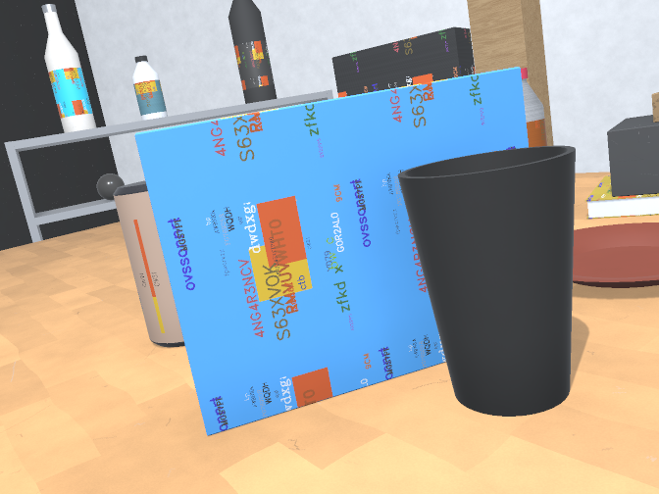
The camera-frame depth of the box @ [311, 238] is 29.8 cm.
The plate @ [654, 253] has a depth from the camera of 44.4 cm.
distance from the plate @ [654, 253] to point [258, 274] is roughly 31.6 cm
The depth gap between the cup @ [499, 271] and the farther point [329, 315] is 6.2 cm.
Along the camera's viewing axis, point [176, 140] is 27.1 cm out.
